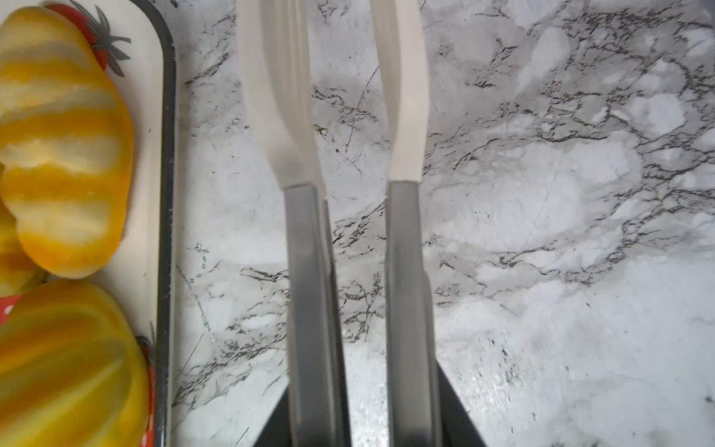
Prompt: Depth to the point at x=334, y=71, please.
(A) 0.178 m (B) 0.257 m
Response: (A) 0.178 m

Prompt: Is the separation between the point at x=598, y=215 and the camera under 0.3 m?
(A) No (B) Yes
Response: (B) Yes

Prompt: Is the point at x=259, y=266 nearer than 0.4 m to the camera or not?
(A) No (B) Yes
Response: (B) Yes

